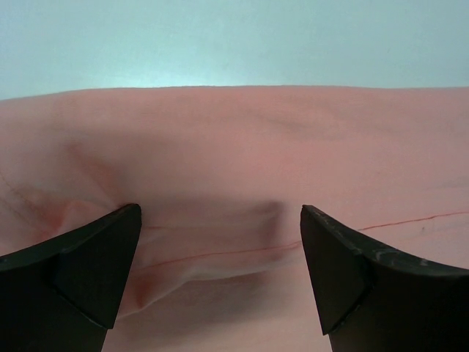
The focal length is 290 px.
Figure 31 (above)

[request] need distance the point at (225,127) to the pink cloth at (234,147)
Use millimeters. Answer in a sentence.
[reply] The Euclidean distance from the point at (225,127) to the pink cloth at (234,147) measures 12mm.
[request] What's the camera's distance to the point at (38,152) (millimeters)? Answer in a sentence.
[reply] Along the camera's viewing axis, the point at (38,152) is 131mm out.
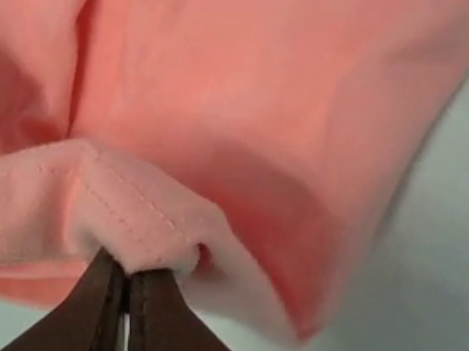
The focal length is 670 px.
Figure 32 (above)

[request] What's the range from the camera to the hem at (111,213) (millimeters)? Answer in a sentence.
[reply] The hem at (111,213) appears at a camera distance of 134mm.
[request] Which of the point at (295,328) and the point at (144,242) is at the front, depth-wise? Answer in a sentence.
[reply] Of the point at (295,328) and the point at (144,242), the lower depth value goes to the point at (144,242).
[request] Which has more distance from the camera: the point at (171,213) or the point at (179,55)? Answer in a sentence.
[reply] Comparing how far the point at (179,55) and the point at (171,213) are from the camera, the farther is the point at (179,55).
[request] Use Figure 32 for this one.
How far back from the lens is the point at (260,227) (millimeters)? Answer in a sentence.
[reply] The camera is separated from the point at (260,227) by 219mm.
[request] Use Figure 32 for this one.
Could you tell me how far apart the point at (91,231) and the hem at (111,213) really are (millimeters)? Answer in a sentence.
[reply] The hem at (111,213) lies at a distance from the point at (91,231) of about 8mm.
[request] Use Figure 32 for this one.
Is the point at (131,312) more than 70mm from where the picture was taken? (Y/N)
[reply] Y
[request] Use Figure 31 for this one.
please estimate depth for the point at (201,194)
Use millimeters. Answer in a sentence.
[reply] The point at (201,194) sits 150mm from the camera.
